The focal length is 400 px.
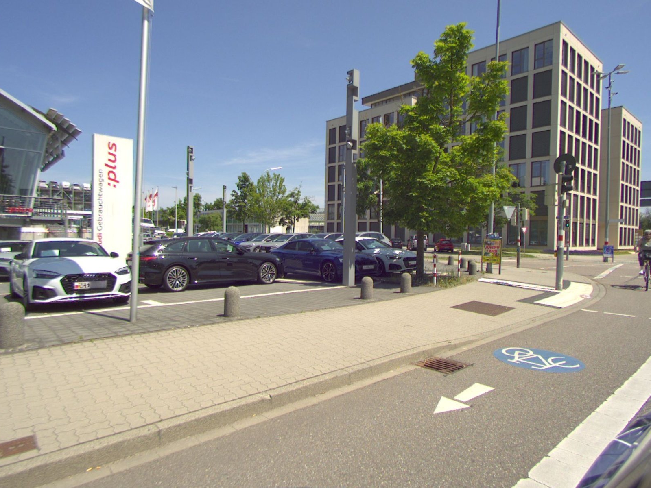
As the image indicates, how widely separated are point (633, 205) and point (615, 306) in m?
81.4

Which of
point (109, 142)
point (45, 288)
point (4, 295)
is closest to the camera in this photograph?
point (45, 288)

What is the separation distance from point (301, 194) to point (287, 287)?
32448 millimetres

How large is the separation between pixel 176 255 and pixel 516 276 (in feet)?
36.4

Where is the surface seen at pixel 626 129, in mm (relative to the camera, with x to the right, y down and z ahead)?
(49151, -18117, 68997)

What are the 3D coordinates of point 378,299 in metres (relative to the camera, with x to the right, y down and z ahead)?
(1.09, 1.12, 8.49)

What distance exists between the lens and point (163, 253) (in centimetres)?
1028

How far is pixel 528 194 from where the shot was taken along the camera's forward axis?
4198 centimetres

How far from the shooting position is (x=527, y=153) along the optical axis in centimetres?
5167

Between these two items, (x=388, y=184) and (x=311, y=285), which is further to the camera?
(x=388, y=184)

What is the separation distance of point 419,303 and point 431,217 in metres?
3.13

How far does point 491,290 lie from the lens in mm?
10620

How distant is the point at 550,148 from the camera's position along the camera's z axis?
164ft

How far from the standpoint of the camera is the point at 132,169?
1246 centimetres

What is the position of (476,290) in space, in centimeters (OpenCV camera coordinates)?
(373, 112, 1030)

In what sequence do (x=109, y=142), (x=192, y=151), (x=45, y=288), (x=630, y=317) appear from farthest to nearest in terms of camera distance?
(x=192, y=151), (x=109, y=142), (x=630, y=317), (x=45, y=288)

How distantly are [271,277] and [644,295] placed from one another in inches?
388

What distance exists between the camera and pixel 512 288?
1118cm

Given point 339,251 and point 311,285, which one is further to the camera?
point 339,251

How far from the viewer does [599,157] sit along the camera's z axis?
60.4m

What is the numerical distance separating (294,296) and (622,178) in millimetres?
78219

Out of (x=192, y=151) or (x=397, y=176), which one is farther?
(x=192, y=151)

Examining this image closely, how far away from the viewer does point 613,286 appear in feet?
42.2
